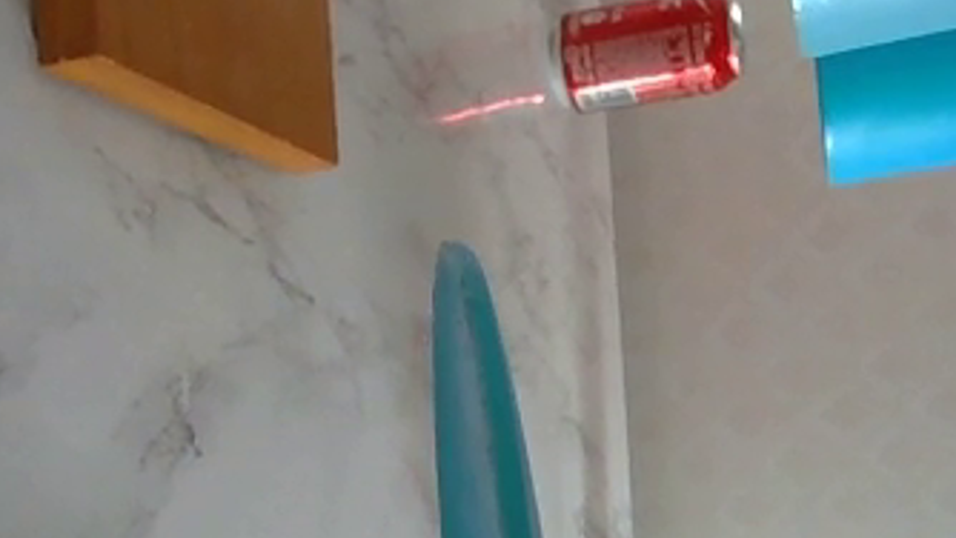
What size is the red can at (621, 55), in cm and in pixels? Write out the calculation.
Real size: about 11.6 cm
Opposite edges: (557, 66), (740, 35)
Size in pixels = sqrt((740 - 557)^2 + (66 - 35)^2) = 186 px
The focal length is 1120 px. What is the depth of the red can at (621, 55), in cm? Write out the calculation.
Distance from the camera = focal length * real size / size in pixels = 1120 * 11.6 / 186 = 69.8 cm
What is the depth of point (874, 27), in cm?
22.6
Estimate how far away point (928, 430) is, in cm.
79.9
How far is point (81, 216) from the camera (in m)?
0.28
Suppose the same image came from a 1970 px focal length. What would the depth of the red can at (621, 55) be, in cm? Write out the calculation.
Distance from the camera = focal length * real size / size in pixels = 1970 * 11.6 / 186 = 122.9 cm
